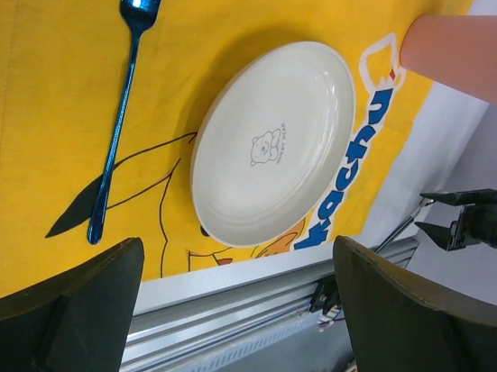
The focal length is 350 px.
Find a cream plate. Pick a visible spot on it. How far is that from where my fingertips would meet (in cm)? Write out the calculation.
Where the fingertips would meet: pixel (236, 245), depth: about 14.9 cm
Cream plate: pixel (272, 140), depth: about 33.8 cm
Ahead = object depth - fingertip depth = 33.8 - 14.9 = 18.9 cm
Right of the fingertips: about 3.6 cm
Down from the fingertips: about -7.6 cm
Total distance = sqrt(ahead^2 + right^2 + down^2) = sqrt(18.9^2 + 3.6^2 + (-7.6)^2) = 20.7 cm
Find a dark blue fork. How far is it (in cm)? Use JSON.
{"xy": [141, 0], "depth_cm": 20.8}
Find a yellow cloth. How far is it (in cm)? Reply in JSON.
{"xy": [36, 50], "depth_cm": 18.9}
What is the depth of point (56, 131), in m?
0.215
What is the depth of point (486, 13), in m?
0.494
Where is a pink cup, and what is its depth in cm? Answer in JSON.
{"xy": [465, 52], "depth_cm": 35.2}
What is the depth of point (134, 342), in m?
0.366
